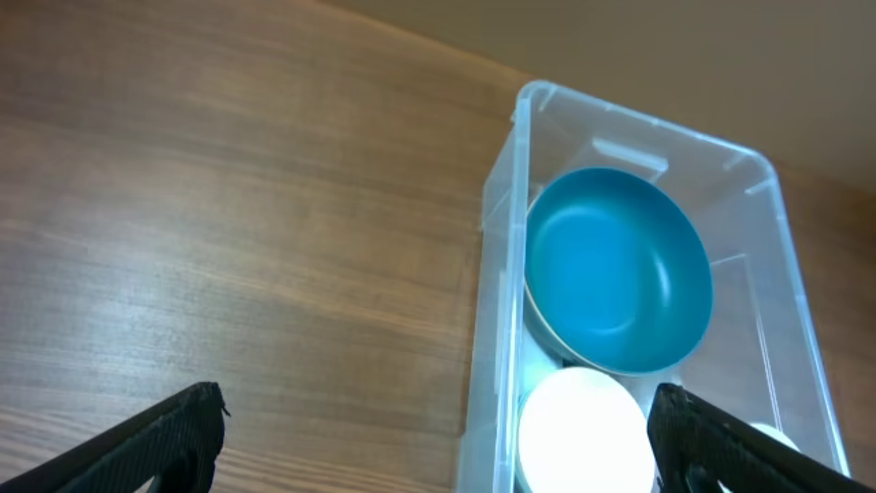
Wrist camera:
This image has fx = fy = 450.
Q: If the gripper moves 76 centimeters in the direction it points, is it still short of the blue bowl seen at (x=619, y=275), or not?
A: nope
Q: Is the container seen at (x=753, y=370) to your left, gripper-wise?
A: nope
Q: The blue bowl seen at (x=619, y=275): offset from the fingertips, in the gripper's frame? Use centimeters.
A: The gripper should go 19.0 centimeters right, 16.0 centimeters down and 33.7 centimeters forward.
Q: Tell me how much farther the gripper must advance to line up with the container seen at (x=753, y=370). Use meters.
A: Looks like 0.240 meters.
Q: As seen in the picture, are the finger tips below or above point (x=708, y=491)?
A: In the picture, the finger tips are above point (x=708, y=491).
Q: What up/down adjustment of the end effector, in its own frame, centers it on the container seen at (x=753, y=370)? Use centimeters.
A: For the arm to point straight at the container seen at (x=753, y=370), its up/down shift in the tool frame is 20.4 centimeters down.
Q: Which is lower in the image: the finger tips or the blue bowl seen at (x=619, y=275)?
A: The finger tips are lower in the image.
